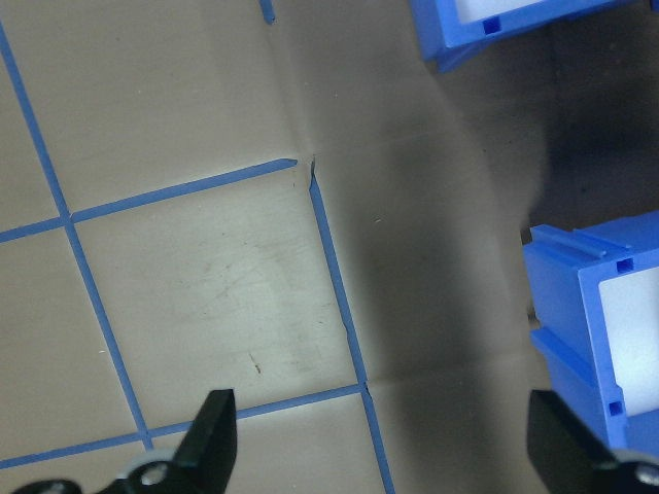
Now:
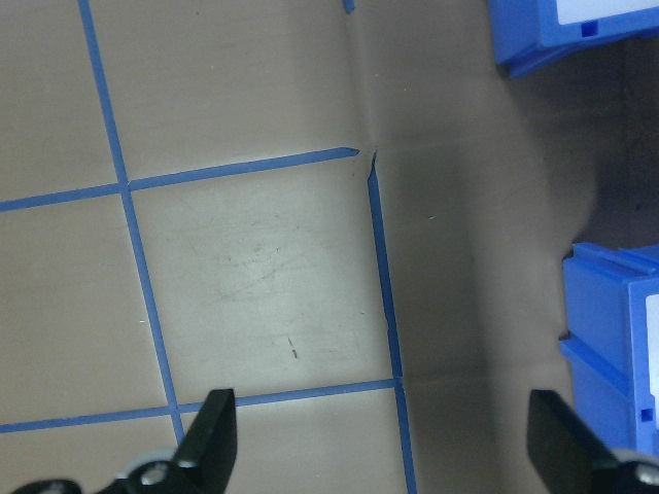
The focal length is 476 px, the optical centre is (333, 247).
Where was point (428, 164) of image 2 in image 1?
[368, 167]
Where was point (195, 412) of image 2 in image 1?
[165, 434]
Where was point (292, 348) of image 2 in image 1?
[255, 363]
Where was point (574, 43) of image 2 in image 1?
[479, 41]
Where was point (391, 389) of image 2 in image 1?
[358, 394]
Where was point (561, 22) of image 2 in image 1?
[463, 21]
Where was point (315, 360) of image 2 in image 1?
[279, 373]
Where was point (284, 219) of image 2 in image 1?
[231, 237]
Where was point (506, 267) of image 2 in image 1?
[457, 262]
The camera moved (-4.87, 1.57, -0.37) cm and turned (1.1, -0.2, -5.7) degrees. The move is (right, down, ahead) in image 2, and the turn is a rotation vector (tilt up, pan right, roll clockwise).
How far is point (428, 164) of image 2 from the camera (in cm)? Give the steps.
Match in image 1: (368, 167)
Lens distortion: small
Without the rotation = (368, 167) rotated by (-1.1, 0.2, 5.7) degrees = (377, 180)
Disparity in x = 377 - 428 = -51 px
Pixels from centre = 377 - 333 = 44 px
Depth = (focal length × move right - pixels from centre × move ahead) / disparity = (476 × (-4.87) - 44 × (-0.37)) / (-51) = (-2318.12 - (-16.28)) / (-51) = -2301.84 / (-51) = 45.1 cm
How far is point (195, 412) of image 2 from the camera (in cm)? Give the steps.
Match in image 1: (165, 434)
Lens distortion: small
Without the rotation = (165, 434) rotated by (-1.1, 0.2, 5.7) degrees = (147, 427)
Disparity in x = 147 - 195 = -48 px
Pixels from centre = 147 - 333 = -186 px
Depth = (focal length × move right - pixels from centre × move ahead) / disparity = (476 × (-4.87) - (-186) × (-0.37)) / (-48) = (-2318.12 - 68.82) / (-48) = -2386.94 / (-48) = 49.7 cm
